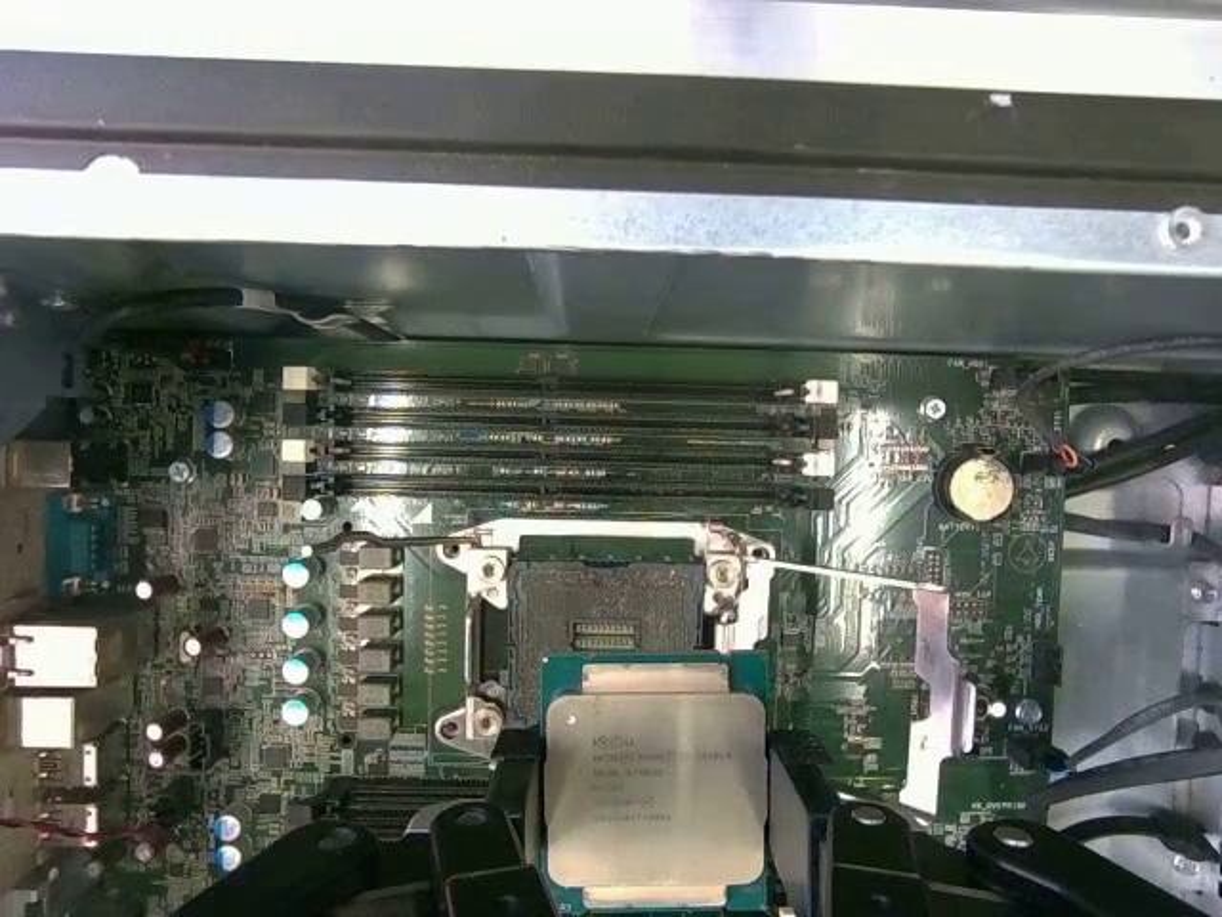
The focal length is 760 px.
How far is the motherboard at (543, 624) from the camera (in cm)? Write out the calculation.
Actual span ≈ 28.6 cm
Edges: (92, 624), (1056, 624)
Span in the image = 1056 - 92 = 964 px
Distance = focal length * actual span / span in the image = 760 * 28.6 / 964 = 22.5 cm
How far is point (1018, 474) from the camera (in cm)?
23.7
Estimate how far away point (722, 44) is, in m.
0.080
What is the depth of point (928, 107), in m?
0.081
